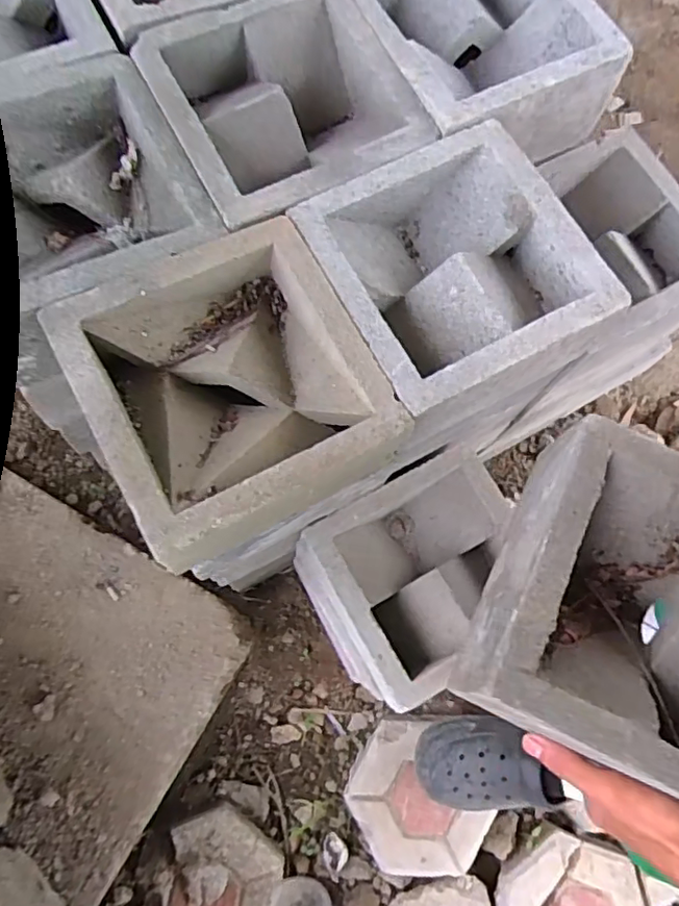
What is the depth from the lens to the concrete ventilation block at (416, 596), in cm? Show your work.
Opposite edges: (319, 618), (511, 511)
Actual span across the view ≈ 22.5 cm
Span in pixels = sqrt((511 - 319)^2 + (618 - 511)^2) = 220 px
Focal length ≈ 610 px
Distance = focal length * actual span / span in pixels = 610 * 22.5 / 220 = 62.4 cm
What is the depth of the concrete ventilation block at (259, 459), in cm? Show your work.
Opposite edges: (162, 261), (297, 516)
Actual span across the view ≈ 21.3 cm
Span in pixels = sqrt((297 - 162)^2 + (516 - 261)^2) = 289 px
Distance = focal length * actual span / span in pixels = 610 * 21.3 / 289 = 45.0 cm
